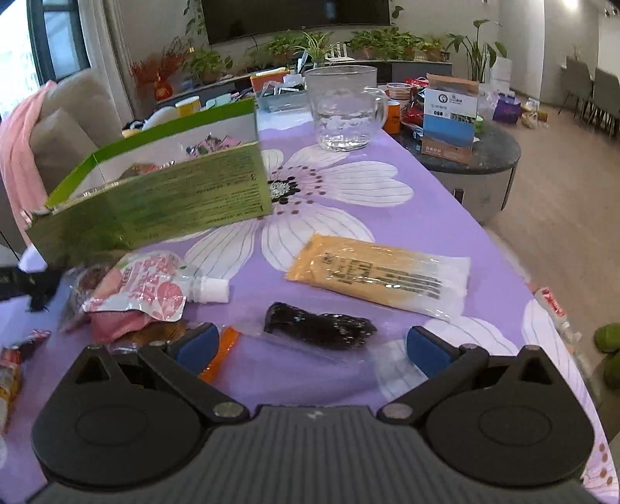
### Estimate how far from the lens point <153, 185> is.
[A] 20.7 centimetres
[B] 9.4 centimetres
A

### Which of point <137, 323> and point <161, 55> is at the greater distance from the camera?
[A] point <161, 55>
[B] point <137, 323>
A

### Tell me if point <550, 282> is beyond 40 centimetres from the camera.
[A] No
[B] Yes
B

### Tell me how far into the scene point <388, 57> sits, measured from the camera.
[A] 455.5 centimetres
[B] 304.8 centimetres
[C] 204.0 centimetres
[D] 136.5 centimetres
C

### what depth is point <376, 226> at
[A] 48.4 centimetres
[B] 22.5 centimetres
B

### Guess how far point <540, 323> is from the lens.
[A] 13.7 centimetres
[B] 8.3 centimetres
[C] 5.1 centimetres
A

